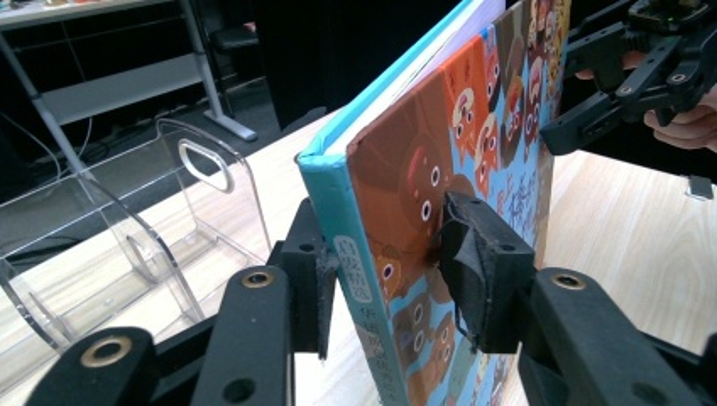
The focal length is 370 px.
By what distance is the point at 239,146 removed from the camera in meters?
1.92

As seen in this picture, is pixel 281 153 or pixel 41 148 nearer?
pixel 281 153

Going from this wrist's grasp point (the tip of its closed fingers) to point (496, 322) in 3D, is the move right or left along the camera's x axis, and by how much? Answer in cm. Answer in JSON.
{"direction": "right", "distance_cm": 1.7}

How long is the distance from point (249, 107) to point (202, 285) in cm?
214.4

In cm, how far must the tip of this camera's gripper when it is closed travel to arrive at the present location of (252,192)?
21.1

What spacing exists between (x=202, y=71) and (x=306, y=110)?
0.69 m

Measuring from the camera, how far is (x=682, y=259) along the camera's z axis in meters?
0.37

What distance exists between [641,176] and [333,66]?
1.41 metres

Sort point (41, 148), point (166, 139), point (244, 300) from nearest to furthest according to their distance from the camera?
point (244, 300)
point (166, 139)
point (41, 148)

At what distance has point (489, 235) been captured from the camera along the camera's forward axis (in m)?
0.08

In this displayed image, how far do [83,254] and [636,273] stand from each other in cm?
59.2

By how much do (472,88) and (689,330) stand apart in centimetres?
34.7

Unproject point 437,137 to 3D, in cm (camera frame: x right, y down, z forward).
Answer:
(2.1, -1.7, 9.4)

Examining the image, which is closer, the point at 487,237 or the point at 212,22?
the point at 487,237

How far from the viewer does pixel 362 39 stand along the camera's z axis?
151.7 cm

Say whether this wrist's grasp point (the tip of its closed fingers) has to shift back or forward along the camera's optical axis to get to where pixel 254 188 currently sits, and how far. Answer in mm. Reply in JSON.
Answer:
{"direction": "forward", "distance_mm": 184}

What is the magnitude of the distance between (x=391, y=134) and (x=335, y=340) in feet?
0.90

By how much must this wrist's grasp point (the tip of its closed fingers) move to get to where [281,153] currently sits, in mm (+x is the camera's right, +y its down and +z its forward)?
(-129, -84, 466)

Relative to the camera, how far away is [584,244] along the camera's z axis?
0.39 metres

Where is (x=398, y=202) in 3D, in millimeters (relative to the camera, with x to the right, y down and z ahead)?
(9, 0, 82)

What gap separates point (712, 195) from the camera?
0.45 metres

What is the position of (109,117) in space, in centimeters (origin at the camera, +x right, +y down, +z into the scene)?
(-136.2, -46.6, 199.8)

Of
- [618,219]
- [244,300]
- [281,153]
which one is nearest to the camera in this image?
[244,300]

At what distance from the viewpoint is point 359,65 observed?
1599mm

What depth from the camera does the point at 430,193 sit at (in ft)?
0.31

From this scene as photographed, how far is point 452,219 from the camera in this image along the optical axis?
93mm

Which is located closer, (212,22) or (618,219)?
(618,219)
